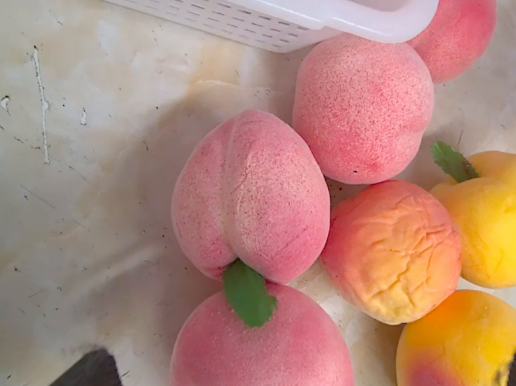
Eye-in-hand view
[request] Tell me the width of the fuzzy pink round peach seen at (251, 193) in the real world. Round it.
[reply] I'd put it at 7 cm.
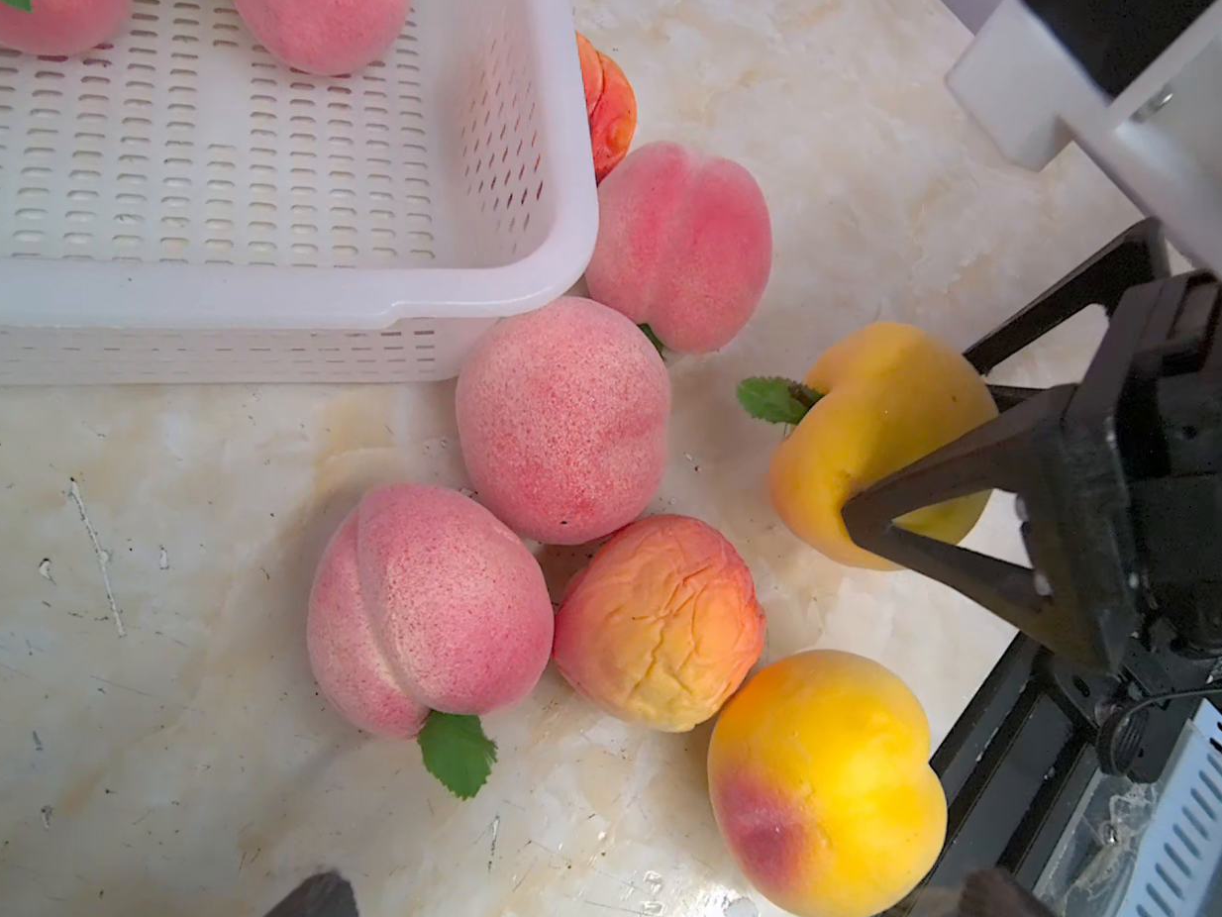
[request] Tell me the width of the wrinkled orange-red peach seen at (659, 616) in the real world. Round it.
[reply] I'd put it at 6 cm.
